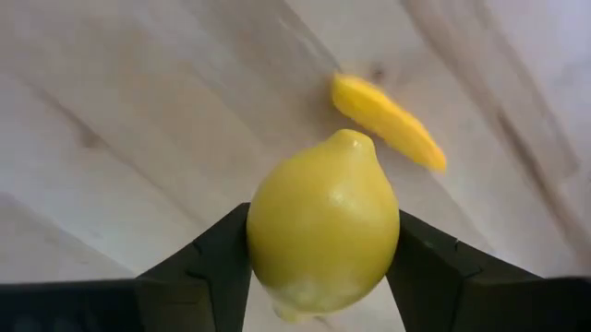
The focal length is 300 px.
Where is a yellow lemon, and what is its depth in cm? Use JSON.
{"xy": [323, 221], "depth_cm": 7.3}
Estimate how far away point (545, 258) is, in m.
0.172
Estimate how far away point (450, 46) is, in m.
0.122
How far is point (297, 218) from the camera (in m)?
0.074
